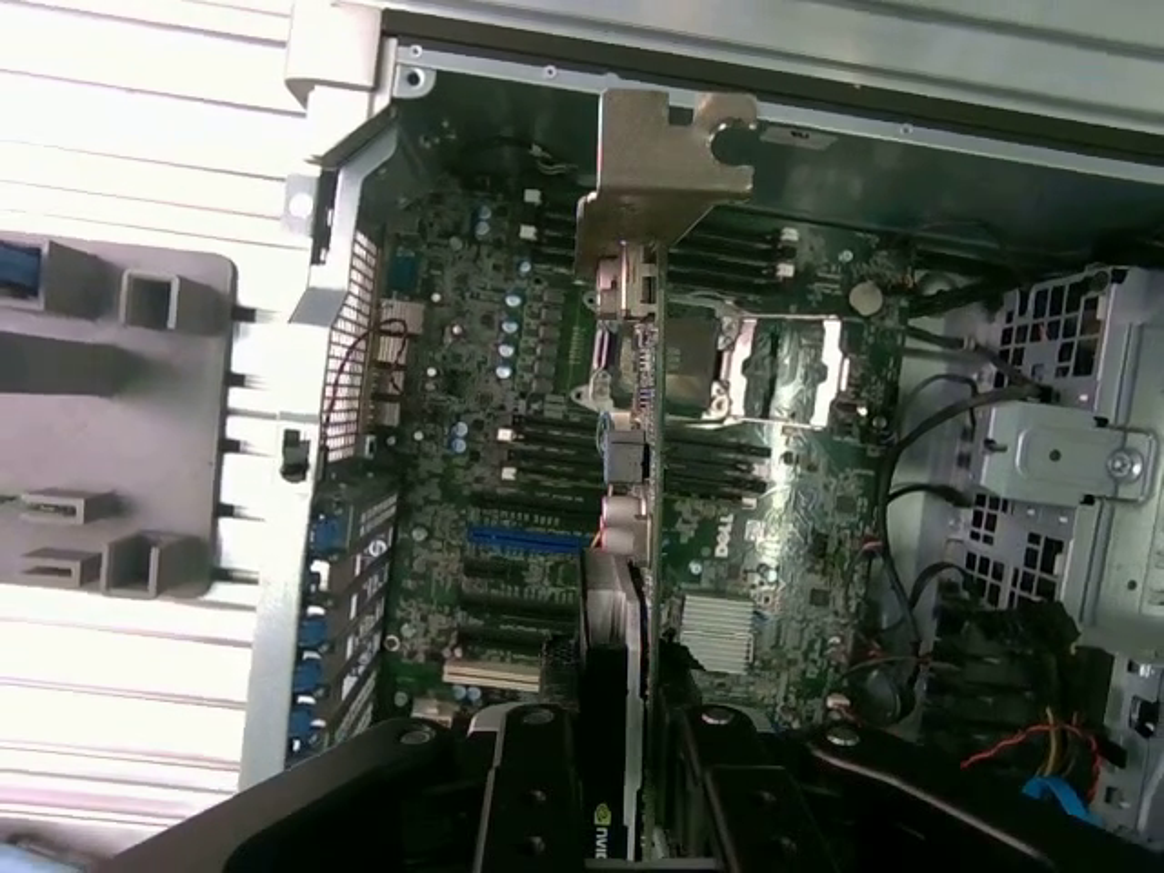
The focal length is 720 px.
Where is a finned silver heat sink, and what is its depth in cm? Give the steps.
Pixel: (715, 639)
Edges: (711, 672), (722, 596)
Span in pixels = √((722 - 711)² + (672 - 596)²) = 77 px
Real span ≈ 4.7 cm
Depth = focal length · real span / span in pixels = 720 · 4.7 / 77 = 43.9 cm
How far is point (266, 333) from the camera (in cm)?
43.1
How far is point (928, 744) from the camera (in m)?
0.391
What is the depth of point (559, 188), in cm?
40.6
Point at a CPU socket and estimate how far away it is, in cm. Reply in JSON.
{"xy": [773, 375], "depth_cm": 41.3}
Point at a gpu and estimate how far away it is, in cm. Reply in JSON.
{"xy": [615, 601], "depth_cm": 14.3}
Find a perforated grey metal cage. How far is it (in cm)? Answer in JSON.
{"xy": [1075, 437], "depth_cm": 35.2}
